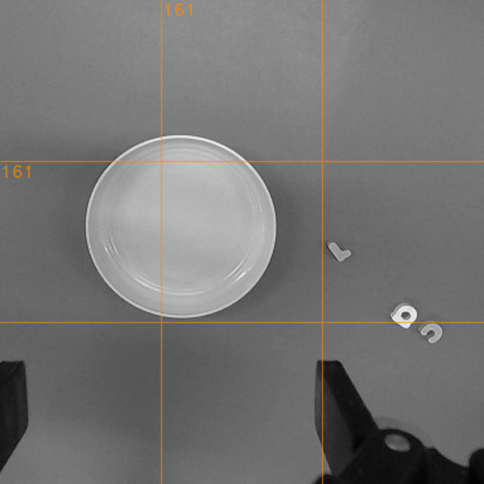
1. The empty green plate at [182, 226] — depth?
Its depth is about 53.3 centimetres.
